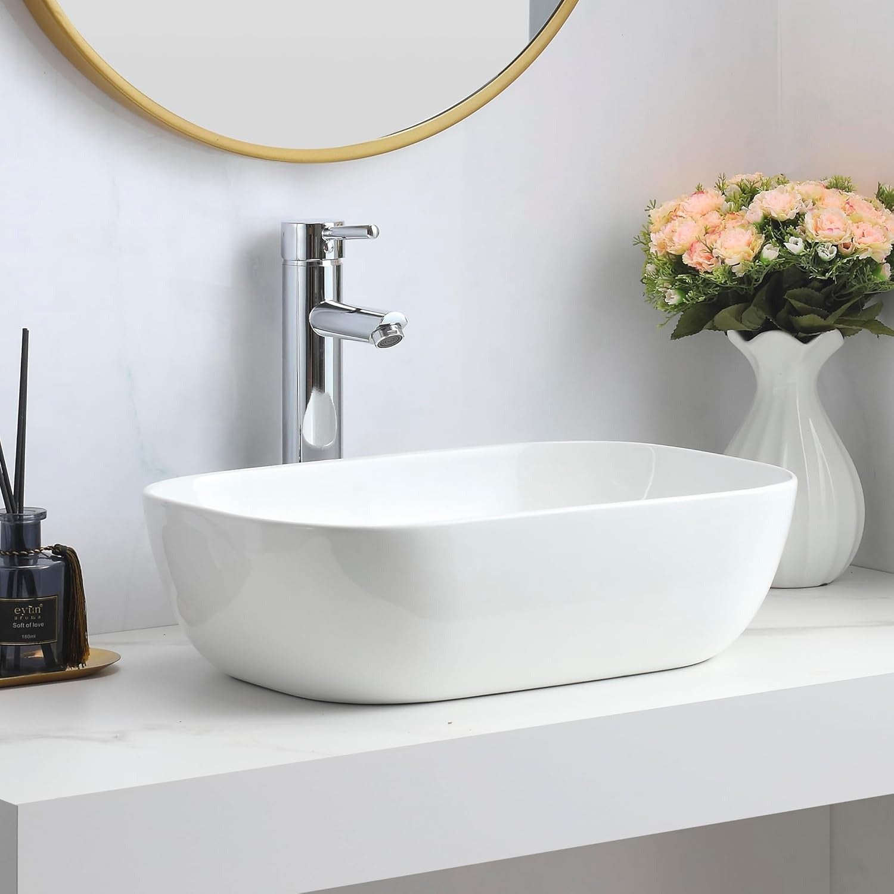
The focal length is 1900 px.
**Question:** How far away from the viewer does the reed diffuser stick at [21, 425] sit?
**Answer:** about 1.3 m

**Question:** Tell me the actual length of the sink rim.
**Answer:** about 0.4 m

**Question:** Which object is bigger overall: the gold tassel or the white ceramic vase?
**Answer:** the white ceramic vase

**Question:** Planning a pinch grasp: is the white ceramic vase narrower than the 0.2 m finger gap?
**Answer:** yes

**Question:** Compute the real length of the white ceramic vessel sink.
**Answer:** about 0.4 m

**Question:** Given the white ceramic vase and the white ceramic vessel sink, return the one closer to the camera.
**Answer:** the white ceramic vessel sink

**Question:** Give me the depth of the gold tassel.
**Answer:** about 1.3 m

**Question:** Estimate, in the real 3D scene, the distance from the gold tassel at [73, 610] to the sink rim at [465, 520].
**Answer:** about 0.3 m

